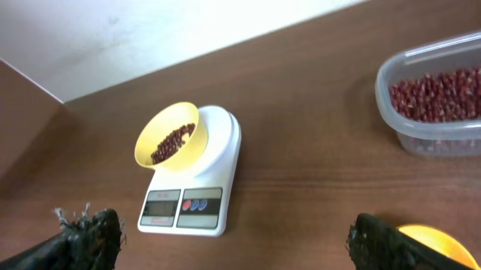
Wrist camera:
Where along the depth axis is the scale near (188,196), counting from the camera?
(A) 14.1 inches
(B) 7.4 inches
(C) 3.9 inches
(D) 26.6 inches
A
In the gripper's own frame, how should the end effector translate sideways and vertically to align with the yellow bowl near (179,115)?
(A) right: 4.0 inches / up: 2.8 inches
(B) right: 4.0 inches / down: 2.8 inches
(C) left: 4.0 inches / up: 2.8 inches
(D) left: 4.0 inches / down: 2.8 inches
D
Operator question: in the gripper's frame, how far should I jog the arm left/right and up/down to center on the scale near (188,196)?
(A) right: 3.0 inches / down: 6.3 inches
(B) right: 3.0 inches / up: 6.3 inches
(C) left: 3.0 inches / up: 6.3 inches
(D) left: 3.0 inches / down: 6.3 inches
D
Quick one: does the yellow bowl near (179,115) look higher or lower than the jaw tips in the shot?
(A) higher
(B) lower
A
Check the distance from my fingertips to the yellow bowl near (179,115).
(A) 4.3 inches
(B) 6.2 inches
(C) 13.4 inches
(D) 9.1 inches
C
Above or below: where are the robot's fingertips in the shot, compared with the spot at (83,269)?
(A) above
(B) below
A
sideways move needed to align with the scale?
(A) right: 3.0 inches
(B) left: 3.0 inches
B
